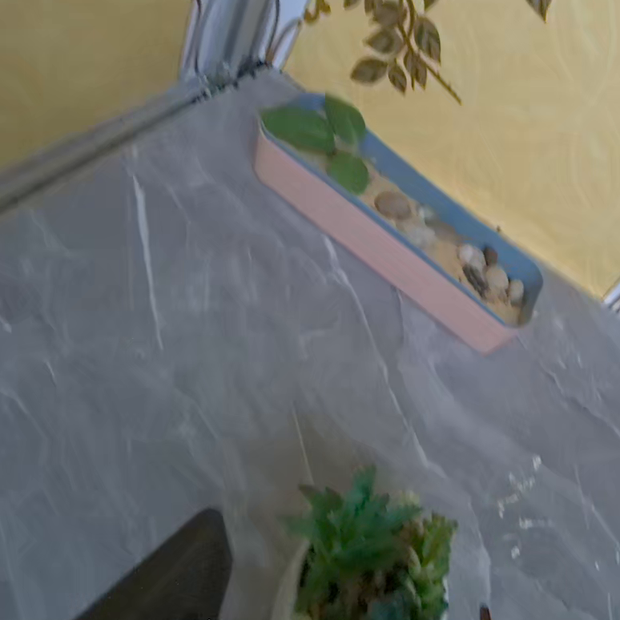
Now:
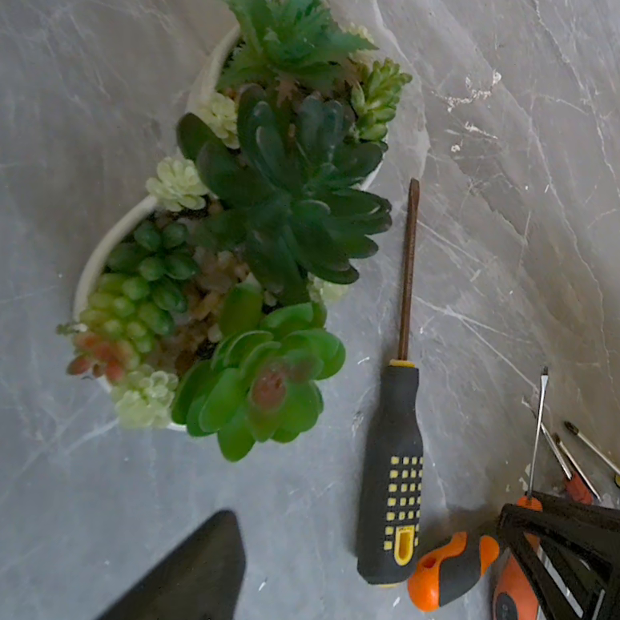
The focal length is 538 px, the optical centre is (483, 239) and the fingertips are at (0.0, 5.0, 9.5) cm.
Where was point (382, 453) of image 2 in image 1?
out of view
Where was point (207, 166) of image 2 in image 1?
out of view
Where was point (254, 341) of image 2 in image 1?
out of view
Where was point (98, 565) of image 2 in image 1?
out of view
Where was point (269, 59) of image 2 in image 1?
[337, 564]
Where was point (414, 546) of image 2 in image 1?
out of view
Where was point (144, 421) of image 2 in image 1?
out of view
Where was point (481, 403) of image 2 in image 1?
out of view
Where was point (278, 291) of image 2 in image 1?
out of view
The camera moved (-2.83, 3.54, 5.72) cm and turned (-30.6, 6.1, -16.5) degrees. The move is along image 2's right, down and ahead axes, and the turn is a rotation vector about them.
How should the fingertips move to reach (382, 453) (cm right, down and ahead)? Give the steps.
Match in image 1: out of view, so can't triangulate
Depth: about 25.9 cm
Right of the camera: about -4.9 cm
Down from the camera: about 9.7 cm
From the fingertips = (right, down, depth) - fingertips = (-4.9, 9.7, 25.9) - (0.0, 5.0, 9.5) = (-4.9, 4.7, 16.4) cm
Between the fingers? no
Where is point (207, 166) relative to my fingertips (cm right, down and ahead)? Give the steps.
Match in image 1: out of view, so can't triangulate
Depth: about 16.7 cm
Right of the camera: about -8.6 cm
Down from the camera: about -2.1 cm
From the fingertips = (right, down, depth) - fingertips = (-8.6, -2.1, 16.7) - (0.0, 5.0, 9.5) = (-8.6, -7.1, 7.2) cm
Between the fingers? no
